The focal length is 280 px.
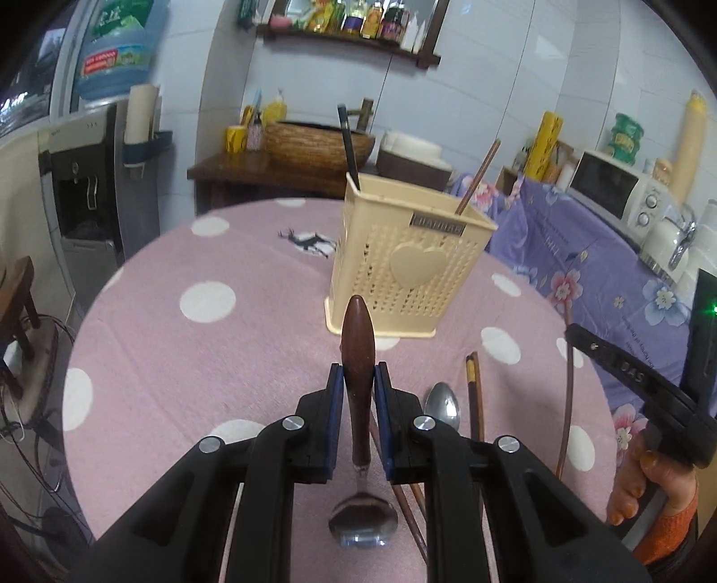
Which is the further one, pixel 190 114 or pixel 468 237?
pixel 190 114

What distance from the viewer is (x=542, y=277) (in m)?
0.84

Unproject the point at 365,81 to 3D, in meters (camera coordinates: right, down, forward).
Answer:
(0.028, -0.924, 0.889)

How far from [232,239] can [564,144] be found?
4.433 ft

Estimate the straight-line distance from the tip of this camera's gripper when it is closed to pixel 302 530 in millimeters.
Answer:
130

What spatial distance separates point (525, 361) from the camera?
330 mm

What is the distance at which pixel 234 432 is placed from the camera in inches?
7.22

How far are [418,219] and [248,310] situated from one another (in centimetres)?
20.2

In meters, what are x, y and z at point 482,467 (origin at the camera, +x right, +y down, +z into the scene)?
(0.035, 0.048, 0.063)

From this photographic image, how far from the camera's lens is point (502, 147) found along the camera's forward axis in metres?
1.08

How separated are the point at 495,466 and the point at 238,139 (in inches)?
45.69

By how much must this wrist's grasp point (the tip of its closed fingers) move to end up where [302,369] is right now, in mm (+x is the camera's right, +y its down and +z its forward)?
(-53, 30, 119)

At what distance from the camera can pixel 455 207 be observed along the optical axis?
28.3 cm

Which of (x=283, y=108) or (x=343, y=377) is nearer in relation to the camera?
(x=343, y=377)

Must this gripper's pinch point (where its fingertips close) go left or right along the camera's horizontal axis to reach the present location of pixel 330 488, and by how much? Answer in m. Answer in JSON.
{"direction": "left", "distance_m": 0.021}

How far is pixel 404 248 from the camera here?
0.23 meters

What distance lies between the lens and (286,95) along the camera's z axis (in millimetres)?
900

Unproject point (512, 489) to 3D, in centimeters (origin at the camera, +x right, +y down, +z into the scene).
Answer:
(3.7, 4.6, 4.7)

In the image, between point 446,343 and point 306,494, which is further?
point 446,343

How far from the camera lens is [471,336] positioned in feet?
1.14

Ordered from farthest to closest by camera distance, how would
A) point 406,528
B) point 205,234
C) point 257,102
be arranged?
point 257,102, point 205,234, point 406,528

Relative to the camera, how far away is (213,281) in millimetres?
311

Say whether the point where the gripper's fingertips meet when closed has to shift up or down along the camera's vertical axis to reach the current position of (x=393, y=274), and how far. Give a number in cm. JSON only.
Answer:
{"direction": "up", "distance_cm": 5.9}

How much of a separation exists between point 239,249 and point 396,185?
24.7cm

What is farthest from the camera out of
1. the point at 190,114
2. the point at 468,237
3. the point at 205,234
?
the point at 190,114

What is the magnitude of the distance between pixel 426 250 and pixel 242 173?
699 millimetres

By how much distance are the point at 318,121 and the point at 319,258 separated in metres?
0.93
